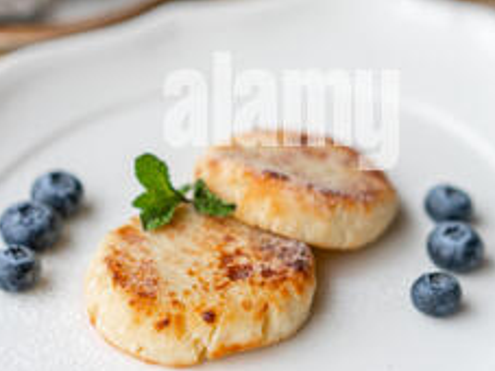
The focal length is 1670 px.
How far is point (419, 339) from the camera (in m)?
0.515
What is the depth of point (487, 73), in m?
0.641
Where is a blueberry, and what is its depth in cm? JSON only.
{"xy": [29, 225], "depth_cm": 53.3}
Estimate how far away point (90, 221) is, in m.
0.557
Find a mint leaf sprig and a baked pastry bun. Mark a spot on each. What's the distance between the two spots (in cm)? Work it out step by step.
Mint leaf sprig: pixel (171, 195), depth ≈ 53.9 cm
Baked pastry bun: pixel (197, 289), depth ≈ 51.0 cm
Gap across the image ≈ 2.9 cm
Depth gap = 53.9 − 51.0 = 2.9 cm
Total distance = √(gap across the image² + depth gap²) = √(2.9² + 2.9²) = 4.1 cm
